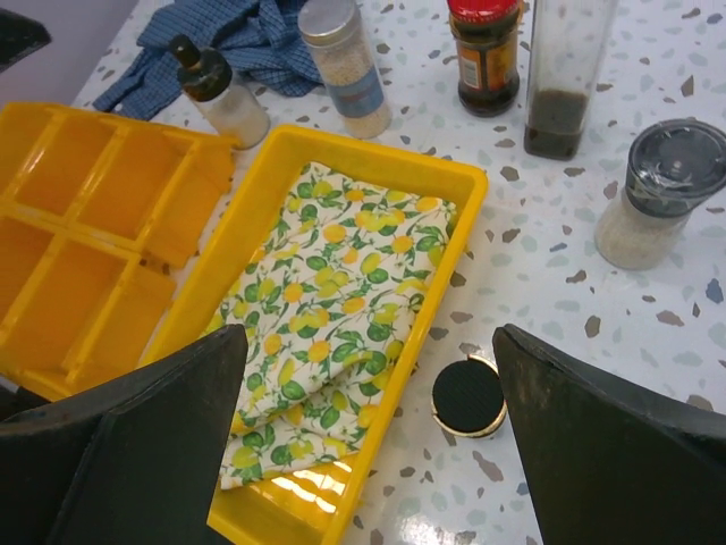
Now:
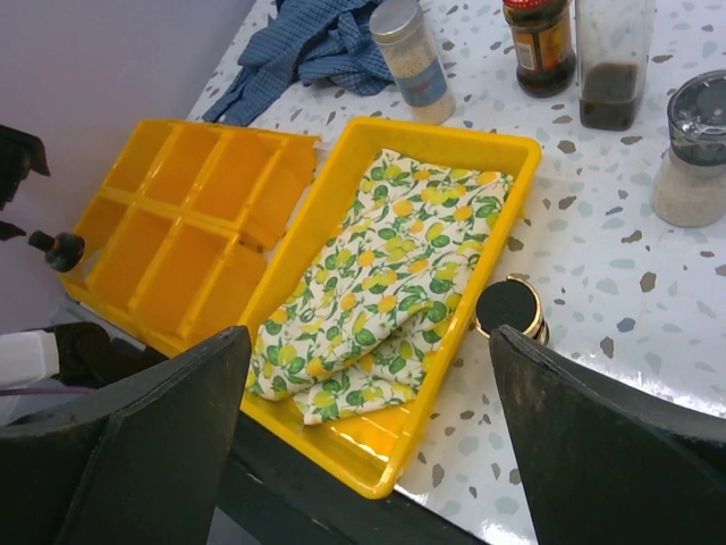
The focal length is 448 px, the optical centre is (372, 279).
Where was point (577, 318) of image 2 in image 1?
hidden
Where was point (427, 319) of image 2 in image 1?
[364, 371]
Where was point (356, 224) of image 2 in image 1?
[281, 249]
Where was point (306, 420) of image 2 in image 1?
[224, 484]
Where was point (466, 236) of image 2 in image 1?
[407, 272]
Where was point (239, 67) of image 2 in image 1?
[139, 48]
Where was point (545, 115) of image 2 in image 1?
[486, 136]
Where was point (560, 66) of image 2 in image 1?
[505, 86]
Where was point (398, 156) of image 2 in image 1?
[328, 171]
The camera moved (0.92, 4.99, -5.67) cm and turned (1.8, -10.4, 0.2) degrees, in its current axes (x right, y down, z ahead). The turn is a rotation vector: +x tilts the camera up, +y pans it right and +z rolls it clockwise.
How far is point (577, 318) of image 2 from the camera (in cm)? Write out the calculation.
In image 1: hidden, so can't triangulate
Depth by eye ≈ 42.0 cm
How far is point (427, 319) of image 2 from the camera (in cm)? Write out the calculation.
In image 1: (364, 371)
Lens distortion: small
With the camera's turn undone = (364, 371) rotated by (-1.8, 10.4, -0.2) degrees = (447, 387)
Disparity in y = 387 − 319 = 68 px
Pixels from centre = 387 − 279 = 108 px
Depth = (focal length × move down − pixels from centre × move ahead) / disparity = (448 × 4.99 − 108 × (-5.67)) / 68 = (2235.52 − (-612.36)) / 68 = 2847.88 / 68 = 41.9 cm
